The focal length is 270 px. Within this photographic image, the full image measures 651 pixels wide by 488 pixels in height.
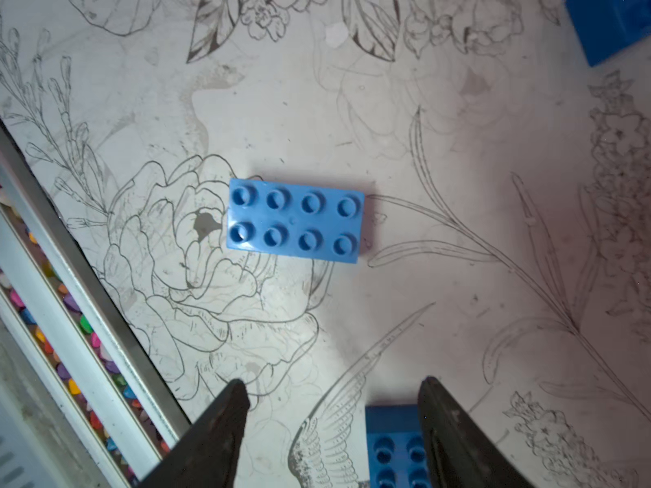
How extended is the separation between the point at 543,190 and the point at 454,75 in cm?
6.9

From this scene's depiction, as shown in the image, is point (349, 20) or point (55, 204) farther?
point (55, 204)

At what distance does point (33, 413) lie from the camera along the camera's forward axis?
0.18 m

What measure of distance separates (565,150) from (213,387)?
0.22 metres

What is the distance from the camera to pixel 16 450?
0.591ft

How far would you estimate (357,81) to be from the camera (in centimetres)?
13.5

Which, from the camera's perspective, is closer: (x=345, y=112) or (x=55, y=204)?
(x=345, y=112)

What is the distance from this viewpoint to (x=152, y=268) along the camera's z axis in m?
0.16

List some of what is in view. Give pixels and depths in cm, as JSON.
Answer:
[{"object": "long blue lego brick", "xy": [295, 219], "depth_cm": 12.8}]

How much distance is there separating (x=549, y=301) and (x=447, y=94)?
0.364ft

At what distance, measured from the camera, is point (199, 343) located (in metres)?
0.16

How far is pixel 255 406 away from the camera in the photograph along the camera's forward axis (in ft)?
0.53

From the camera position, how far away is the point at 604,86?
4.87 inches

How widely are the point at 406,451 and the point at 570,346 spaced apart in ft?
0.32

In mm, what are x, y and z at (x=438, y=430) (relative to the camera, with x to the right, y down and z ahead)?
(33, 51, 80)

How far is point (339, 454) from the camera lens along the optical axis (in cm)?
16.1

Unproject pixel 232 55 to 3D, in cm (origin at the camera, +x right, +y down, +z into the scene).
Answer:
(-4.8, -9.1, 14.0)

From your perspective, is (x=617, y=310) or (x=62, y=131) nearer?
(x=617, y=310)
